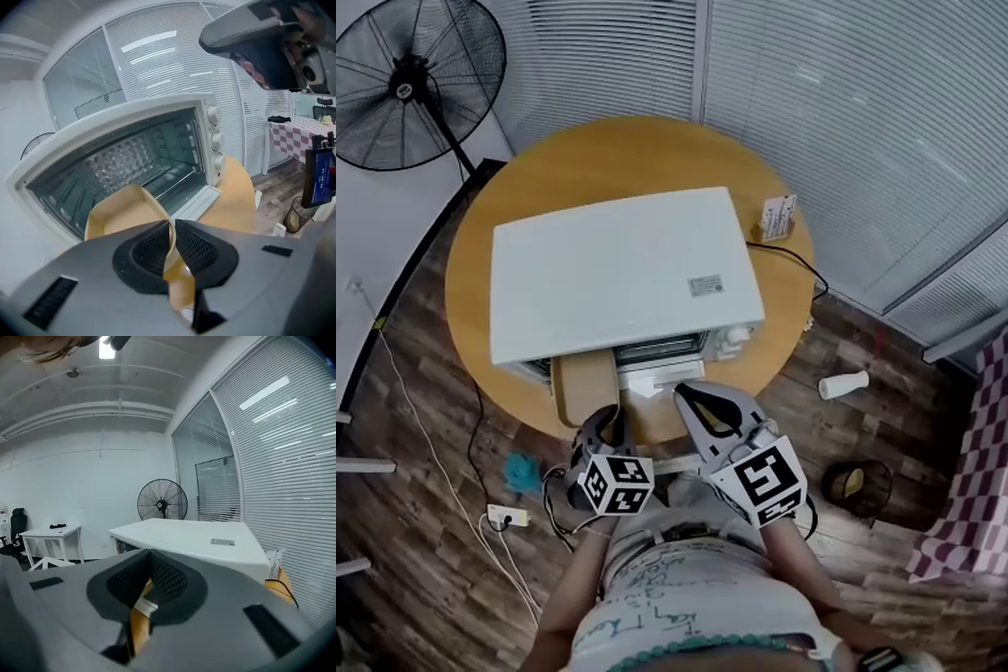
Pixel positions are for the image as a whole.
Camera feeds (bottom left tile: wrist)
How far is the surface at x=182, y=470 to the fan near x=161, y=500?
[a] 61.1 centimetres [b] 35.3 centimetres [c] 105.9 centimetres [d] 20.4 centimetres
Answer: [a]
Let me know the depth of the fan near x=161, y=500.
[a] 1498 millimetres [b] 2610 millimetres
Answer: [a]
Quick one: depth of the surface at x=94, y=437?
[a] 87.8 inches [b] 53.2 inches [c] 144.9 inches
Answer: [b]
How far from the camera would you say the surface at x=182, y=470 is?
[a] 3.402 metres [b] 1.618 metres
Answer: [b]
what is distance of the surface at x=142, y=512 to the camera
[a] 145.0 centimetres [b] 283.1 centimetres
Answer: [a]
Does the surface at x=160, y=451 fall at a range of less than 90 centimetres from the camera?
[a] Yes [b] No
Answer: [b]
